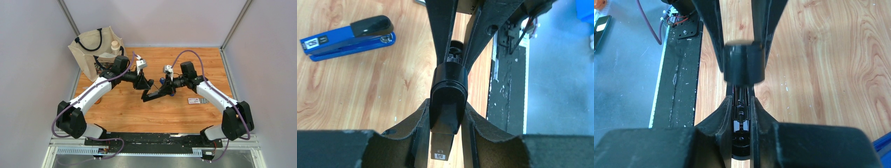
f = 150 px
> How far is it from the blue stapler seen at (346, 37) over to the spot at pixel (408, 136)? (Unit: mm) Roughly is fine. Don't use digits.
Two hundred sixty millimetres
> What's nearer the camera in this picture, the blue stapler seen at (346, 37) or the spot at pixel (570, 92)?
The blue stapler seen at (346, 37)
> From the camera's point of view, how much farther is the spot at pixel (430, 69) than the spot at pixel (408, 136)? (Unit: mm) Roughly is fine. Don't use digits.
Two hundred eighty-three millimetres
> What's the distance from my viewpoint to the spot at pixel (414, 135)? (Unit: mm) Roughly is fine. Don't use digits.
Seventy-two millimetres
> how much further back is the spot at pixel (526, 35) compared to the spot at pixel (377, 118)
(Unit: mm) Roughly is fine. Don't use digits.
One hundred eighty-two millimetres
